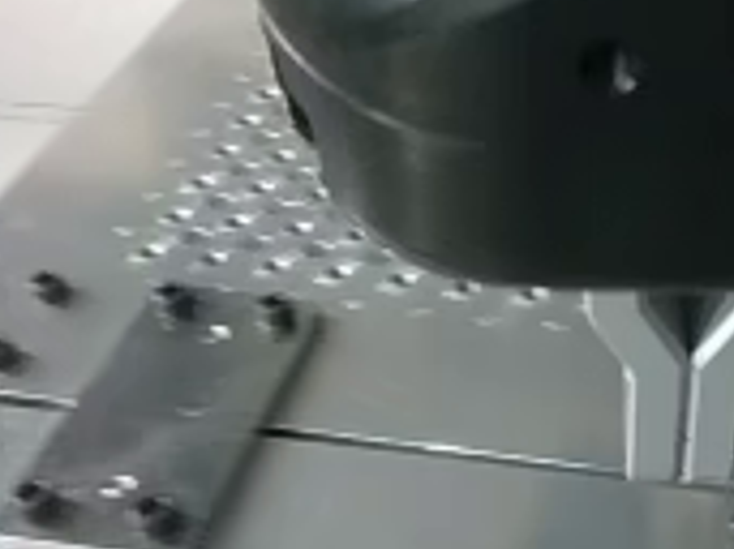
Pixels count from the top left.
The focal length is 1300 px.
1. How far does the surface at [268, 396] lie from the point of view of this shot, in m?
Roughly 0.353m.
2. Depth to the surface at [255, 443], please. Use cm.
Roughly 34.3cm.
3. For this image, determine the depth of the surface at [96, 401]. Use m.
Roughly 0.357m.
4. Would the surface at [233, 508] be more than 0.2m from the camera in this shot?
Yes.
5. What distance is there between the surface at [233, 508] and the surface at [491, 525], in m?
They're about 0.064m apart.
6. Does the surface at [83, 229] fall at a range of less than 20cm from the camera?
No.
